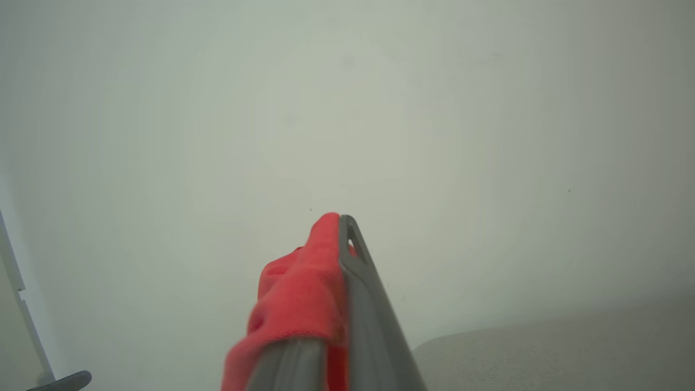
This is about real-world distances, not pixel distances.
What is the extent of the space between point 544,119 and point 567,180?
0.135 meters

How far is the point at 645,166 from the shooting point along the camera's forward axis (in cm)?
50.6

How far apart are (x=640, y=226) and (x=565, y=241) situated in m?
0.156

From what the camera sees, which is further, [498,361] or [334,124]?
[334,124]

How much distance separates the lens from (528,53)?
0.502m

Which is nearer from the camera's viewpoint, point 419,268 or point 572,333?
point 572,333

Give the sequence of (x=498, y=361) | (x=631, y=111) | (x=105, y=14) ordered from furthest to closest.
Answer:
(x=105, y=14) → (x=631, y=111) → (x=498, y=361)

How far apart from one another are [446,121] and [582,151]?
279 mm

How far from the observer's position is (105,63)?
612 millimetres

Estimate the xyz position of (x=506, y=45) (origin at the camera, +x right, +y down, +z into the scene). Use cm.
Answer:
(30.7, -33.1, 50.4)

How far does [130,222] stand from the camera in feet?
2.255

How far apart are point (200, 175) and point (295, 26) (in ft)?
1.311

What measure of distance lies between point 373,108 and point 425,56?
0.464ft

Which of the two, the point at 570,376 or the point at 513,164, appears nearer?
the point at 570,376

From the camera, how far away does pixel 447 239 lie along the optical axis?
59.1cm

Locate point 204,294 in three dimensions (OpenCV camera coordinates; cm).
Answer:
(-38.0, 21.0, 69.4)

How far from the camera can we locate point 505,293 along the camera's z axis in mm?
593

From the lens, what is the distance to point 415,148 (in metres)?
0.568

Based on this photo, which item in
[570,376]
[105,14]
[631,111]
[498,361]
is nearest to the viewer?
[570,376]

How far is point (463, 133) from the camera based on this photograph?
54.8 cm

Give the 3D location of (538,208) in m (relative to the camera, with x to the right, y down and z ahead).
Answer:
(0.401, -0.014, 0.553)

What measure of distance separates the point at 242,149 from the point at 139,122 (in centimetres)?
27.7

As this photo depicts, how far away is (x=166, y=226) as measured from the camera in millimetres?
677
